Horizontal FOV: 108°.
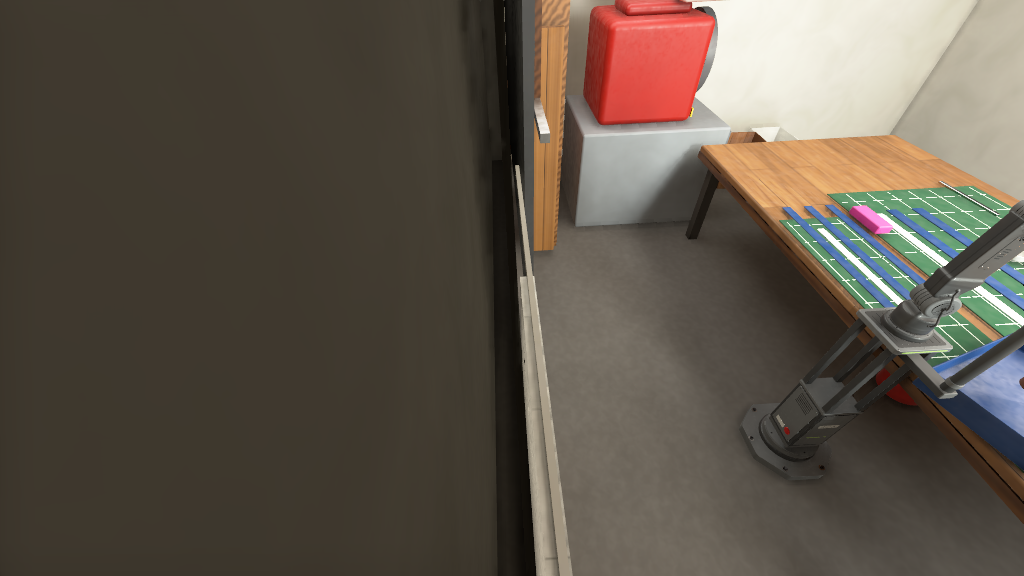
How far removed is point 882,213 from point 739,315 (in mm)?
906

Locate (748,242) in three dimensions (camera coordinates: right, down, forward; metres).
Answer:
(1.943, -0.374, 3.091)

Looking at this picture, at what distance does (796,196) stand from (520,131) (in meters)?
1.709

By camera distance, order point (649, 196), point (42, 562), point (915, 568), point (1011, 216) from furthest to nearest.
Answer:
point (649, 196), point (915, 568), point (1011, 216), point (42, 562)

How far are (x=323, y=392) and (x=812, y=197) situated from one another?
2.770m

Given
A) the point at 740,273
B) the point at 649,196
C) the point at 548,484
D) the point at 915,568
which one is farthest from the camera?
the point at 649,196

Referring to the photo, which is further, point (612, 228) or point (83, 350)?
point (612, 228)

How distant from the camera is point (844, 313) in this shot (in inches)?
64.55

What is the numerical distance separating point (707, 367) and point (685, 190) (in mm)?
1561

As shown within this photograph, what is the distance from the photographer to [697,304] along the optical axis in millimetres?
2625

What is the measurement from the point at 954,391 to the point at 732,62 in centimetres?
371.8

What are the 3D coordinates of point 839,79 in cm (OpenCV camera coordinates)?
(337.6, -214.9, 387.8)

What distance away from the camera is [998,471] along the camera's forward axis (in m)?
1.143

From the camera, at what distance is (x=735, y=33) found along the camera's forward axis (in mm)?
3552

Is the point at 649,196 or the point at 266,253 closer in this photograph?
the point at 266,253

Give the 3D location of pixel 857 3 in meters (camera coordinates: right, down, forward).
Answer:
(3.150, -2.594, 3.430)

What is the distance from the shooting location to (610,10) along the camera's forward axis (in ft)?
8.761

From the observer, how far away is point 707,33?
2442mm

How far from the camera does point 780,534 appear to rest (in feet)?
5.399

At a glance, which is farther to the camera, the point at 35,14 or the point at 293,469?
the point at 293,469

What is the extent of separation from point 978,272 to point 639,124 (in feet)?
7.121

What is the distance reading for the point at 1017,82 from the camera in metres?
3.227

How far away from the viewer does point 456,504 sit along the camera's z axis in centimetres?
68.7
